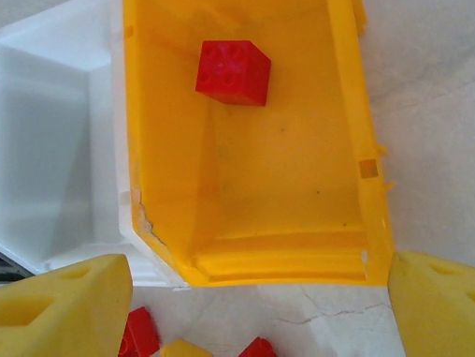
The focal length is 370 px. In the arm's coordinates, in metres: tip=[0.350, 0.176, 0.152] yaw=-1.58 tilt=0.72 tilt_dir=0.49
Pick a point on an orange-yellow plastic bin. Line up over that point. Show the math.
Orange-yellow plastic bin: pixel (251, 195)
Where the gripper would land: (344, 228)
Gap right in the picture ≈ -0.061 m
Gap up in the picture ≈ 0.018 m
Picture right, in the arm's axes = (cos(yaw), sin(yaw)) = (cos(-1.58), sin(-1.58)) = (-0.009, -1.000)
Picture up, in the arm's axes = (-sin(yaw), cos(yaw)) = (1.000, -0.009)
Move = gap right × picture right + gap up × picture up = -0.061 × (-0.009, -1.000) + 0.018 × (1.000, -0.009) = (0.019, 0.061) m
Target = tip + move = (0.350, 0.176) + (0.019, 0.061) = (0.369, 0.237) m
Length of the move = √(0.019² + 0.061²) = 0.064 m
Lined up to begin with (within 0.02 m)? 0.064 ≥ 0.02, so no
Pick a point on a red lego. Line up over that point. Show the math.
Red lego: pixel (233, 76)
Where the gripper would land: (344, 228)
Gap right in the picture ≈ -0.054 m
Gap up in the picture ≈ 0.088 m
Picture right, in the arm's axes = (cos(yaw), sin(yaw)) = (cos(-1.58), sin(-1.58)) = (-0.009, -1.000)
Picture up, in the arm's axes = (-sin(yaw), cos(yaw)) = (1.000, -0.009)
Move = gap right × picture right + gap up × picture up = -0.054 × (-0.009, -1.000) + 0.088 × (1.000, -0.009) = (0.088, 0.053) m
Target = tip + move = (0.350, 0.176) + (0.088, 0.053) = (0.438, 0.229) m
Length of the move = √(0.088² + 0.053²) = 0.103 m
Lined up to begin with (within 0.02 m)? 0.103 ≥ 0.02, so no
